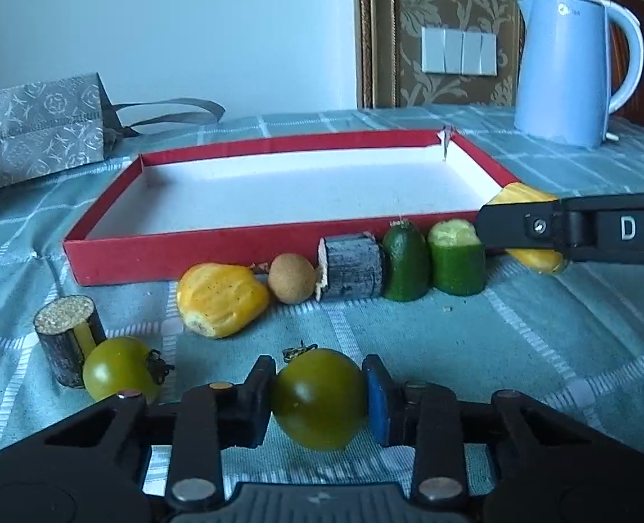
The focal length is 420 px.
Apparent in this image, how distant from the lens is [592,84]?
0.475 m

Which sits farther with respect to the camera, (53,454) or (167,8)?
(167,8)

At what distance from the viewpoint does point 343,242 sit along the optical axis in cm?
21.9

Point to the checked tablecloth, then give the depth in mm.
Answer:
[576, 329], 195 mm

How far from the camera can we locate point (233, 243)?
0.234 metres

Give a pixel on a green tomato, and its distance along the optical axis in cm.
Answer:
[319,398], 12.3 cm

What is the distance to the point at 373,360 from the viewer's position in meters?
0.137

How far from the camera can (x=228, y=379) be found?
0.182m

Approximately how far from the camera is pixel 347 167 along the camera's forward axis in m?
0.397

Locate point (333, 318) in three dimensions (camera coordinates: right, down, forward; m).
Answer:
(0.006, 0.030, 0.218)

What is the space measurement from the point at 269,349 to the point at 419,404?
0.374ft

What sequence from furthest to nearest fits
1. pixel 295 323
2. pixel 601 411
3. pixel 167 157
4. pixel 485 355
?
pixel 167 157 > pixel 295 323 > pixel 485 355 > pixel 601 411

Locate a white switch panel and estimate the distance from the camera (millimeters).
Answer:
(455, 52), 716 millimeters

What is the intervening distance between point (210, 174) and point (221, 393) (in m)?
0.328

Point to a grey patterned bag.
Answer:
[19, 127]

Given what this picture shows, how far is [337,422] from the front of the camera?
0.124m

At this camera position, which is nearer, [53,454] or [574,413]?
[53,454]

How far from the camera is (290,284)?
0.219m

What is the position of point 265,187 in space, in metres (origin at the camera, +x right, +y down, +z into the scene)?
(-0.050, -0.065, 0.365)

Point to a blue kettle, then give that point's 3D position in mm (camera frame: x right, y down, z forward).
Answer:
(571, 71), at (352, -270, 475)

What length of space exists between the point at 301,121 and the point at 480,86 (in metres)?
0.421

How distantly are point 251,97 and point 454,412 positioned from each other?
0.774m
